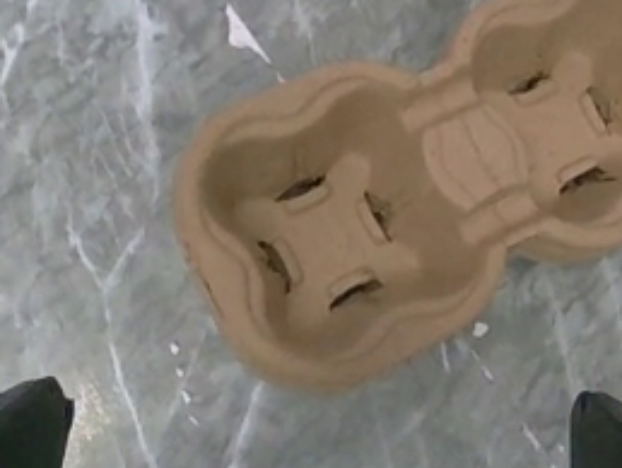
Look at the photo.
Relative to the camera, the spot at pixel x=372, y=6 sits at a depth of 42.3 centimeters.
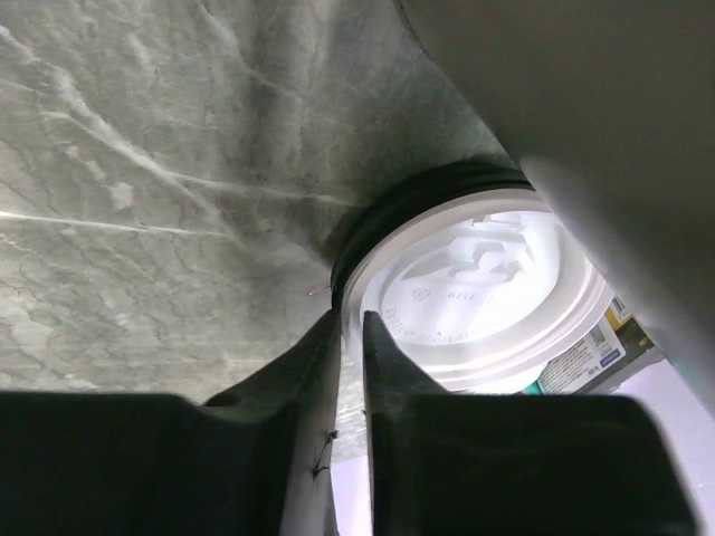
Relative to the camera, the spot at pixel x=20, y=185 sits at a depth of 10.0 centimeters.
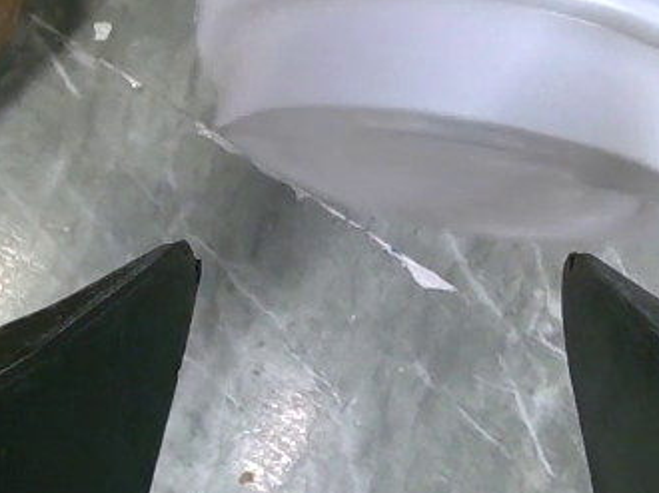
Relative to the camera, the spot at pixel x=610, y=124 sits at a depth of 8.3 centimeters.
